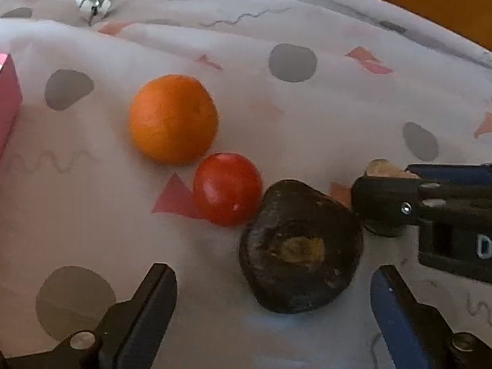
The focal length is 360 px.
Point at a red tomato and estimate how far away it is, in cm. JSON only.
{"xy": [228, 188], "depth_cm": 13.7}
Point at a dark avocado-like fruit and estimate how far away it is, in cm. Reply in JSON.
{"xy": [302, 248], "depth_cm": 12.4}
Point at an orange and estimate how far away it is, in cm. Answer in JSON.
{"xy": [173, 117], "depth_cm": 14.0}
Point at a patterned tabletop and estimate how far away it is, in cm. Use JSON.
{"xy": [333, 94], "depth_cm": 22.4}
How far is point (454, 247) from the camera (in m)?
0.085
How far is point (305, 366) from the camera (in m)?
0.117
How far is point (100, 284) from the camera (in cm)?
11.4
